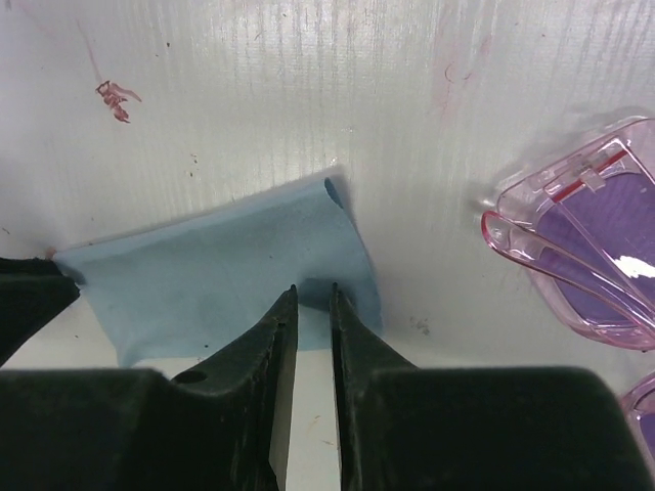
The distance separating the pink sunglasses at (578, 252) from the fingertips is 3 inches.
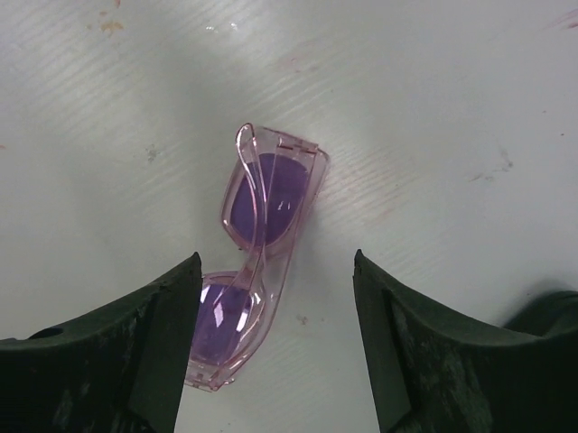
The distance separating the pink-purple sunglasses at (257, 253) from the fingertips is 2 inches.
